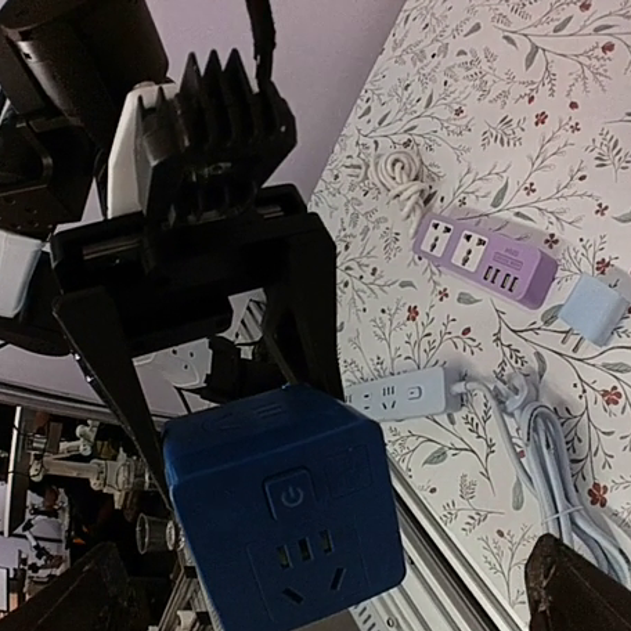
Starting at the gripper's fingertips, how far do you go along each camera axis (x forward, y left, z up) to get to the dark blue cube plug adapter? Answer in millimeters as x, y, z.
(23, 11, 14)
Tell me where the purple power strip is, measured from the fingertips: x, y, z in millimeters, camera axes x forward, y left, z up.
(290, -154, 109)
